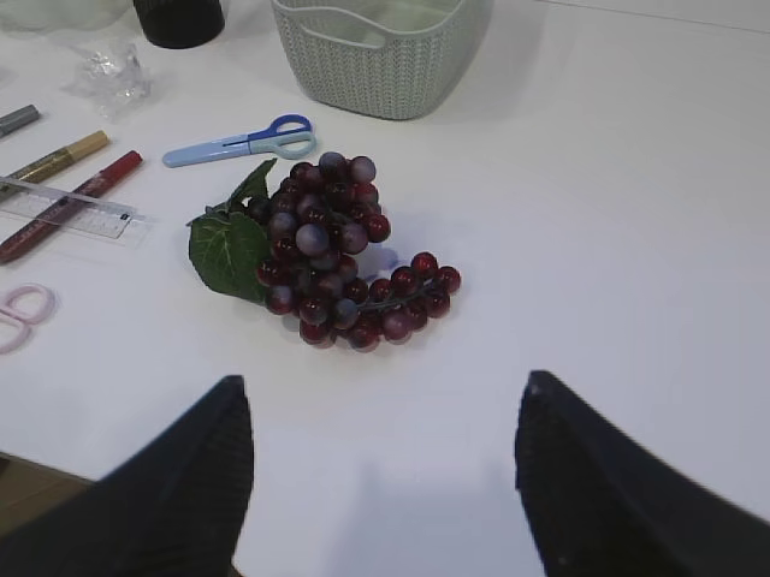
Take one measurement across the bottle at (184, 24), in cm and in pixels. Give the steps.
Actual span: about 7.6 cm
Endpoints: (141, 24), (223, 24)
Span in pixels = 223 - 141 = 82 px
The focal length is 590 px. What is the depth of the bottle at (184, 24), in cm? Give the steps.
Distance from the camera = focal length * actual span / span in pixels = 590 * 7.6 / 82 = 54.7 cm
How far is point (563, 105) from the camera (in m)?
0.526
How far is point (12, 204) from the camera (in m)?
0.443
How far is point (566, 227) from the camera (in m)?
0.440
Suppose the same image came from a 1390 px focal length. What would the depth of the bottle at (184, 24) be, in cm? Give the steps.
Distance from the camera = focal length * actual span / span in pixels = 1390 * 7.6 / 82 = 128.8 cm
